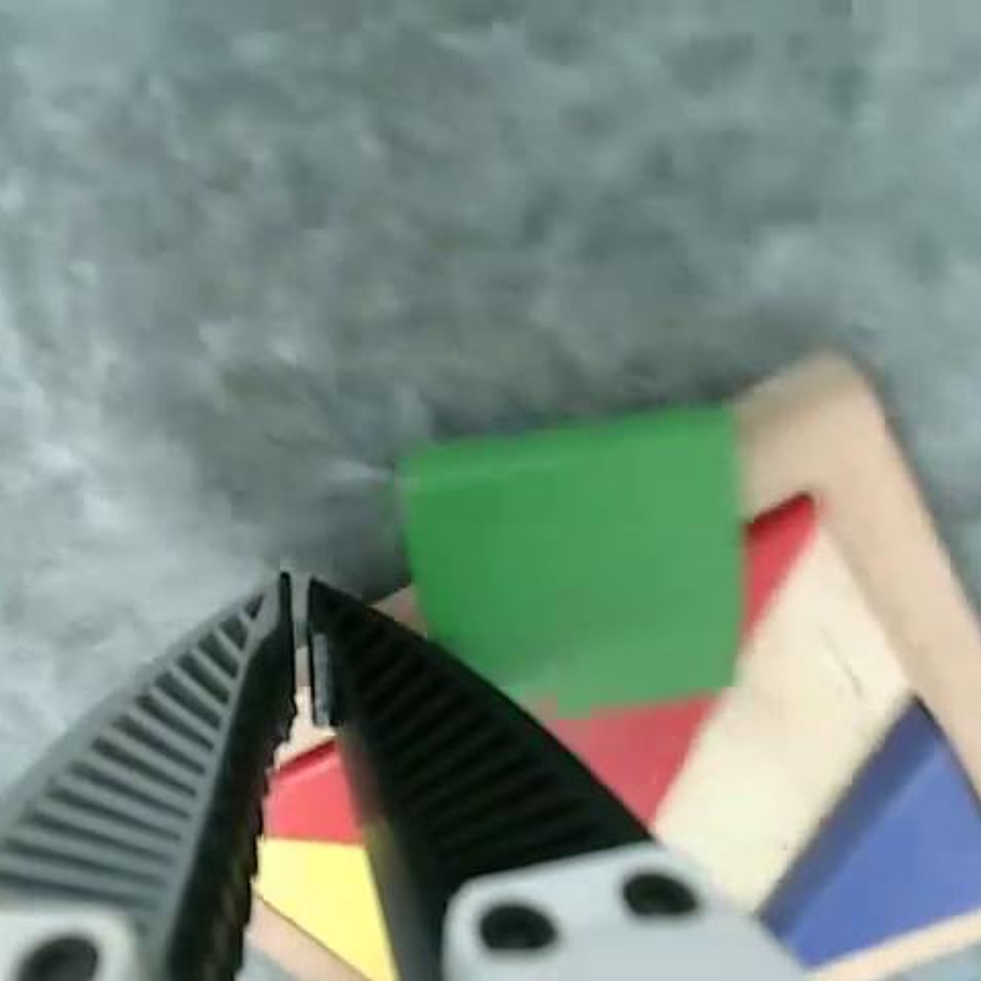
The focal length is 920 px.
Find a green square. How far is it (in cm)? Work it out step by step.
Pixel: (579, 550)
Endpoints: (419, 591), (740, 546)
Size in pixels = √((740 - 419)² + (591 - 546)²) = 324 px
Real size ≈ 3.9 cm
Depth = focal length × real size / size in pixels = 920 × 3.9 / 324 = 11.1 cm
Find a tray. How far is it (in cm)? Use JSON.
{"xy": [890, 456], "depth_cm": 11.1}
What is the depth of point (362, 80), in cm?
8.6
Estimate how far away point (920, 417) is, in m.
0.105
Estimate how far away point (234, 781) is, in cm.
9.4
